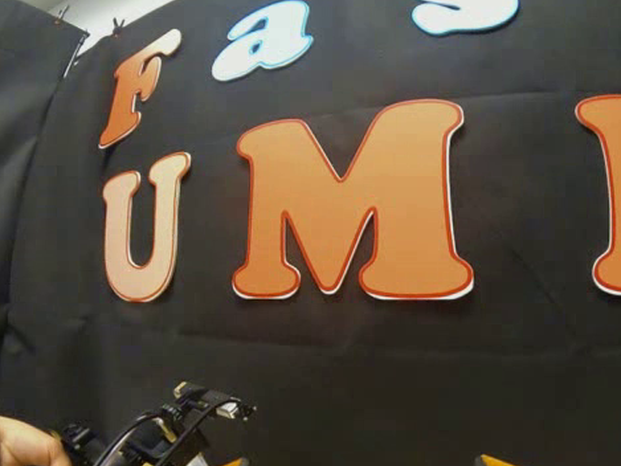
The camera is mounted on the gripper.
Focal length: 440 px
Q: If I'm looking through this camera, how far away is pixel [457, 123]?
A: 0.517 metres
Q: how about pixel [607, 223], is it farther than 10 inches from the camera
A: yes
